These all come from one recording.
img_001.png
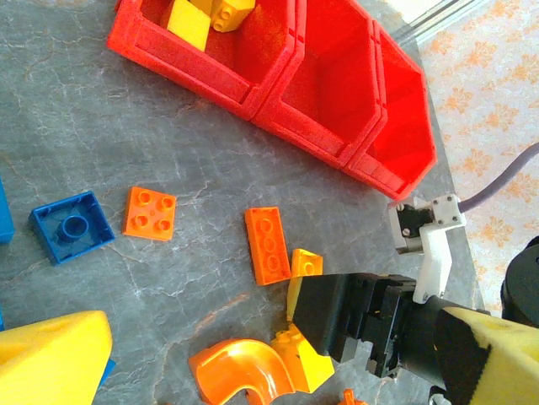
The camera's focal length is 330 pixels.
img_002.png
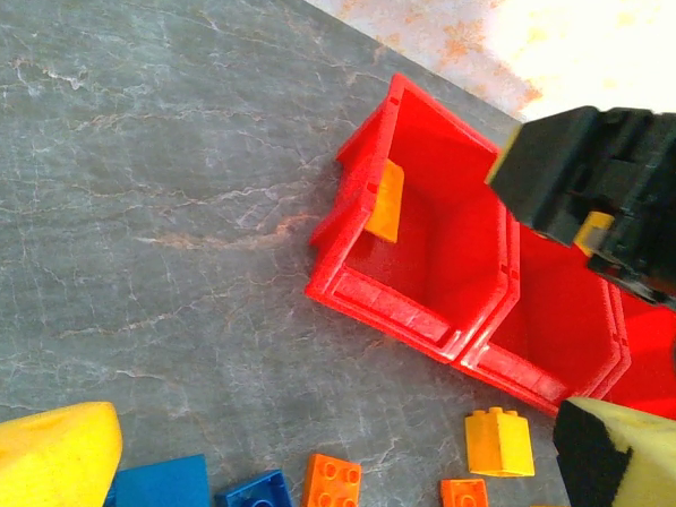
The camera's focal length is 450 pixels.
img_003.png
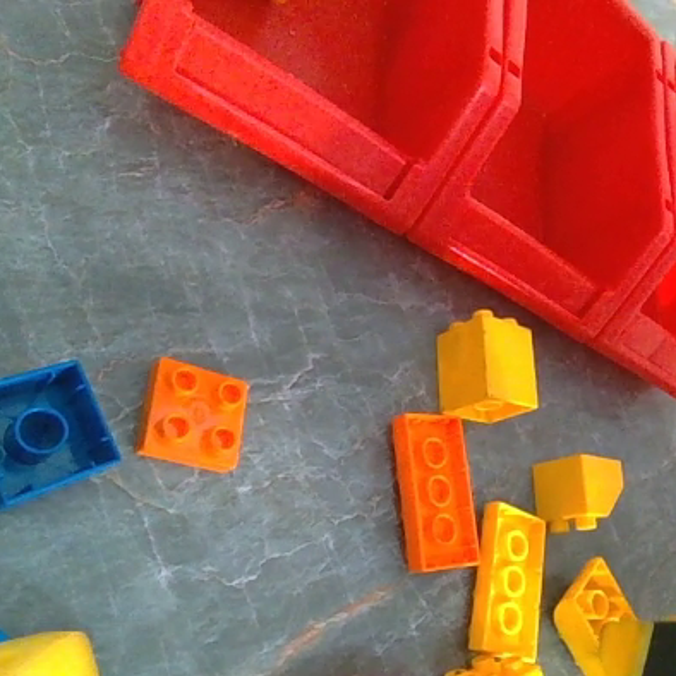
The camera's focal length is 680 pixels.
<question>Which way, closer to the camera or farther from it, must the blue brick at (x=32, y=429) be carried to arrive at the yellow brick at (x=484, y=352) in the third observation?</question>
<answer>Farther.</answer>
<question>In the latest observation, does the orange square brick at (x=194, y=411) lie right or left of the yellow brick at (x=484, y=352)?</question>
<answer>Left.</answer>
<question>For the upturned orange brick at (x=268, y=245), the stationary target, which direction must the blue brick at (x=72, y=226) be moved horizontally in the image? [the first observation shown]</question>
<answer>Right.</answer>
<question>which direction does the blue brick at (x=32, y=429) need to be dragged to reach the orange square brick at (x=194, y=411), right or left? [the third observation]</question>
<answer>Right.</answer>
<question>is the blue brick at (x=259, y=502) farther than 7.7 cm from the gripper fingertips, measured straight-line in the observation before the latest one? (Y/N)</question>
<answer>Y.</answer>
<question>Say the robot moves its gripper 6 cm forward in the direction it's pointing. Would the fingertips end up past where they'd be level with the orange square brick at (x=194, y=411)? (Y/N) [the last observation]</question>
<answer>N.</answer>
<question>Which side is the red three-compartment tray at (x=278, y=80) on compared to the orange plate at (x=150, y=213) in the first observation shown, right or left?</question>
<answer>Right.</answer>
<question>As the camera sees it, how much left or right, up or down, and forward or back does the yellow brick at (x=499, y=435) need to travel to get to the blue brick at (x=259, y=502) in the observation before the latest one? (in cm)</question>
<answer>Left by 15.3 cm, then down by 0.1 cm, then back by 8.3 cm.</answer>
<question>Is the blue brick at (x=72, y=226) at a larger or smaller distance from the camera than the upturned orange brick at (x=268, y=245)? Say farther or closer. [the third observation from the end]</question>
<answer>Closer.</answer>
